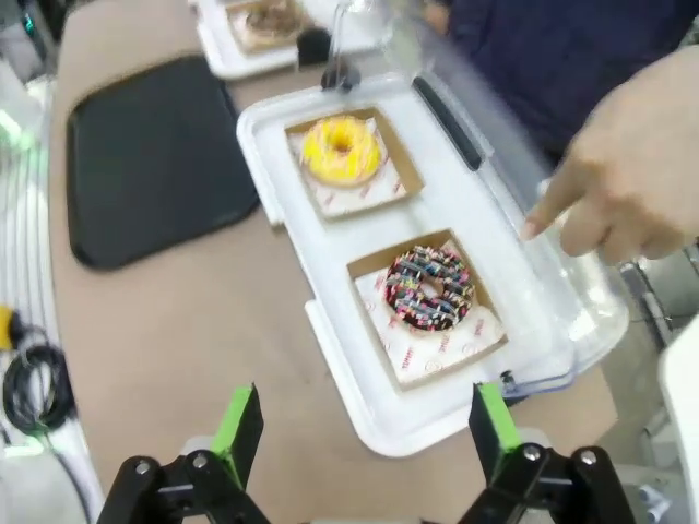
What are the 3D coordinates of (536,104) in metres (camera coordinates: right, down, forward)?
(0.284, -0.253, 0.516)

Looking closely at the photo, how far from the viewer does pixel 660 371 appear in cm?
43.3

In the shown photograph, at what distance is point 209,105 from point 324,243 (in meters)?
0.282

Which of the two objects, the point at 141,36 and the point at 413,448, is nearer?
the point at 413,448

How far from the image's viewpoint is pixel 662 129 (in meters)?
0.142

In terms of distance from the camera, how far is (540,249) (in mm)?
268

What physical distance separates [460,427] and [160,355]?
0.319m

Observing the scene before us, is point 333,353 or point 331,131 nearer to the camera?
point 333,353

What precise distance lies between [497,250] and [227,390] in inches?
13.67

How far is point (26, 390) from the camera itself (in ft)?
1.486

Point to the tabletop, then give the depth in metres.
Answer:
[185, 328], 0.395 metres

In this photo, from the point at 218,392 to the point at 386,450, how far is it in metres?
0.176

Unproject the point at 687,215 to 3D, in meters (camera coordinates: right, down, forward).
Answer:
(0.167, -0.027, 0.142)

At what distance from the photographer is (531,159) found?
0.303 m

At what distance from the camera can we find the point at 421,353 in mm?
400

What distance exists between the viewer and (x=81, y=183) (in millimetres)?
449

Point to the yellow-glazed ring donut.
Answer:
(342, 151)

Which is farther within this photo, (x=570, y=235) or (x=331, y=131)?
(x=331, y=131)

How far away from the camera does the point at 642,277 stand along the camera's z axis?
4.594 ft
